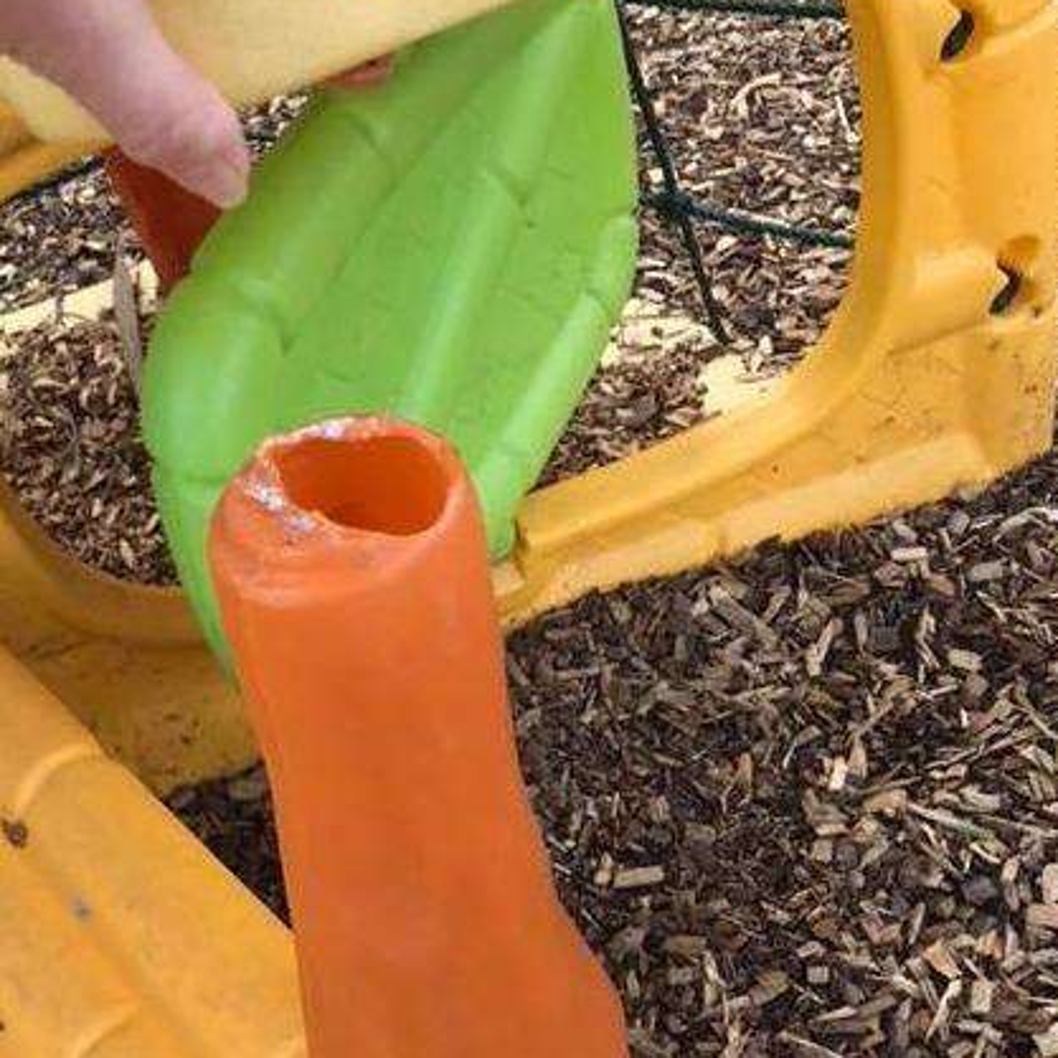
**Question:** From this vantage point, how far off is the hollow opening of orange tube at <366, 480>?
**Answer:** About 1.18 m.

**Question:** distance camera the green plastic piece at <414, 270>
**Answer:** About 1.59 m.

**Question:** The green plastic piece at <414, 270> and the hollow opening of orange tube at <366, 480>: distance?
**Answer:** About 0.43 m.

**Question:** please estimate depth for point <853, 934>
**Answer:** About 1.79 m.

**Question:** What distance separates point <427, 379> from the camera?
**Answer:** About 1.62 m.

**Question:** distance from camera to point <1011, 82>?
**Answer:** About 1.78 m.

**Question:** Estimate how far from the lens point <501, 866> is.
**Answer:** About 1.20 m.

